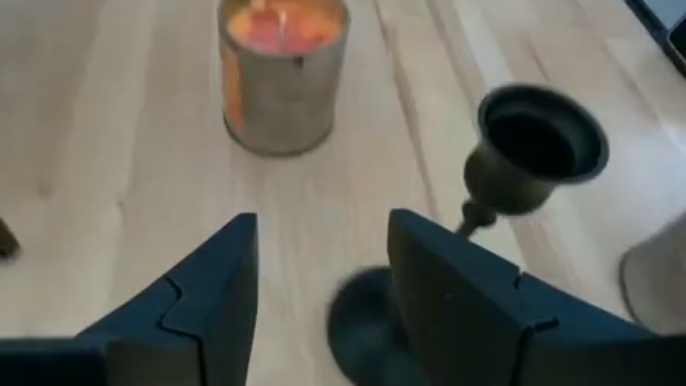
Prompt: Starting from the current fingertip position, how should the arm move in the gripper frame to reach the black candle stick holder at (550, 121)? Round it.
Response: right: 6 cm; up: 2 cm; forward: 3 cm

